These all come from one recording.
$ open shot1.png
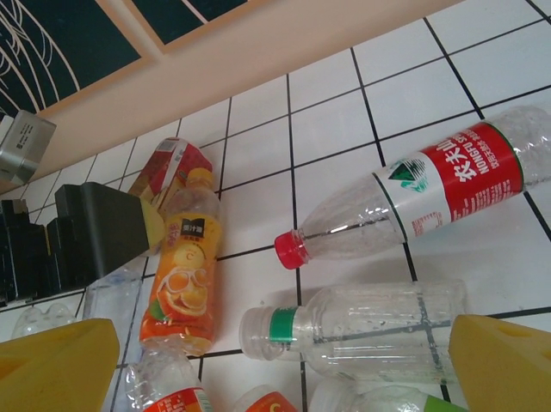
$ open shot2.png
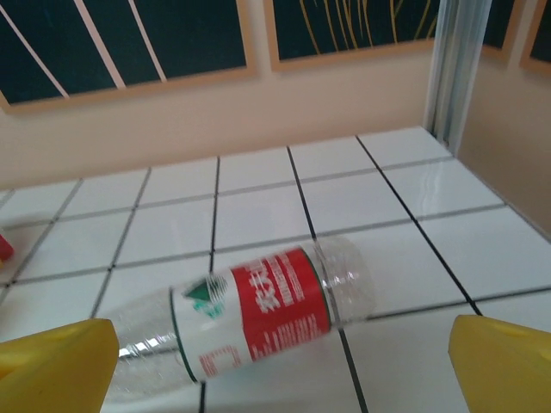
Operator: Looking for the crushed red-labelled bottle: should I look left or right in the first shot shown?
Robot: right
